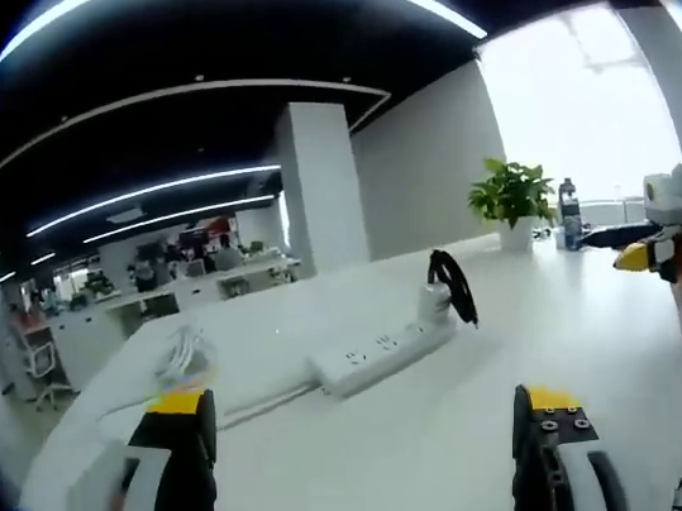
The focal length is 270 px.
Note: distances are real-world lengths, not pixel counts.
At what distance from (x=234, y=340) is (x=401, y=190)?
312.9cm

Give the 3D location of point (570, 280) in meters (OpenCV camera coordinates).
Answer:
(0.483, 0.047, 0.411)

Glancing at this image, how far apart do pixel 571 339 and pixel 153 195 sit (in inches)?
227.27

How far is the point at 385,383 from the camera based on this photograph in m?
0.26

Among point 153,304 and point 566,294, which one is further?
point 153,304

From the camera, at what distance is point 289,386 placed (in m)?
0.29

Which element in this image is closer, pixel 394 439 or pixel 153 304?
pixel 394 439

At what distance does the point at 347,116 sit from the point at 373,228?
1701mm

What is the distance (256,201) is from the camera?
201.68 inches

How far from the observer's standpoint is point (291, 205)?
124.69 inches

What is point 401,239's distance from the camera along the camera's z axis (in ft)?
11.43

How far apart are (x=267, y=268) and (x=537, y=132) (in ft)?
9.56

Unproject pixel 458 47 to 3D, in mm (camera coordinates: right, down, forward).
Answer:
(1165, -2194, 1950)

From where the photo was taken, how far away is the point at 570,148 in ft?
4.68

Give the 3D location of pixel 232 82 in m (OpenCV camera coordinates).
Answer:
(-1.174, -1.823, 2.225)

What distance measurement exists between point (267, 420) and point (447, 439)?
17.0 centimetres

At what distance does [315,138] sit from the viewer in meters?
2.93

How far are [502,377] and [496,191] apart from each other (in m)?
0.86

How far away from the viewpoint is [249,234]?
16.598 ft

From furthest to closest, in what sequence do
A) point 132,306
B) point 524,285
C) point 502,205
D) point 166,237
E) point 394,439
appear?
point 166,237 → point 132,306 → point 502,205 → point 524,285 → point 394,439

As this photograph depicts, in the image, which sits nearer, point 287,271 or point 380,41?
point 380,41

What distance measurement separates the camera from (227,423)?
0.22m

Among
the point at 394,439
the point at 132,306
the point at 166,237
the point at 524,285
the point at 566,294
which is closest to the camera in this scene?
the point at 394,439
